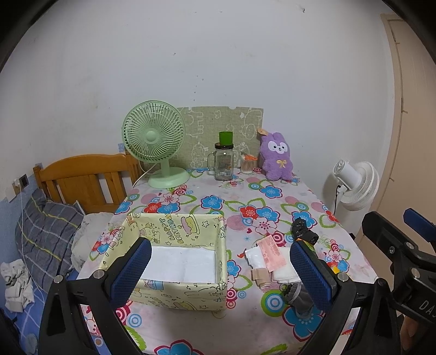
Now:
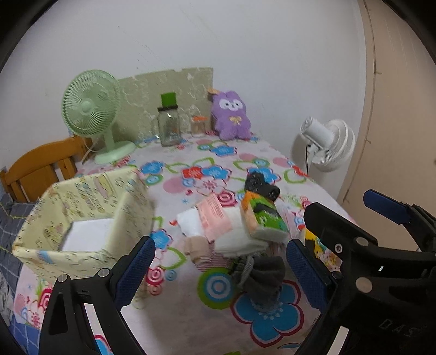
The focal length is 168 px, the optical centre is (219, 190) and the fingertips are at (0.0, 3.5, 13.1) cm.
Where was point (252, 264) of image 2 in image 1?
[300, 288]
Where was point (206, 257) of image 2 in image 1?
[267, 282]
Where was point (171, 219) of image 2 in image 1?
[238, 253]
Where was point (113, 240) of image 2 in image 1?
[227, 274]
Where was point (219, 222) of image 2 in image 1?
[277, 258]
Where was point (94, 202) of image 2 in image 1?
[175, 235]
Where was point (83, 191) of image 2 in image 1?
[167, 225]
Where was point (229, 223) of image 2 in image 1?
[284, 260]
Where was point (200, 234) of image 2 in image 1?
[264, 267]
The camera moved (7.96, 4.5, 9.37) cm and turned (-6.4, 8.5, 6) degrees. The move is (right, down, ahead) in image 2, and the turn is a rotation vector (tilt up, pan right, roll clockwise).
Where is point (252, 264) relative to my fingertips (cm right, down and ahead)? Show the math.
In image 1: (300, 288)
Lens distortion: too large to triangulate
Depth by eye ≈ 16.4 cm
Right of the camera ≈ 3.5 cm
Down from the camera ≈ 7.8 cm
Offset = (right, down, depth) - fingertips = (3.5, 7.8, 16.4) - (0.0, 3.5, 13.1) = (3.5, 4.3, 3.3) cm
Would closing now pinch that exact spot? no
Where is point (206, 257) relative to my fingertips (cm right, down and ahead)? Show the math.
In image 1: (267, 282)
Lens distortion: too large to triangulate
Depth by eye ≈ 20.0 cm
Right of the camera ≈ -1.7 cm
Down from the camera ≈ 8.3 cm
Offset = (right, down, depth) - fingertips = (-1.7, 8.3, 20.0) - (0.0, 3.5, 13.1) = (-1.7, 4.8, 6.9) cm
Would closing now pinch that exact spot? no
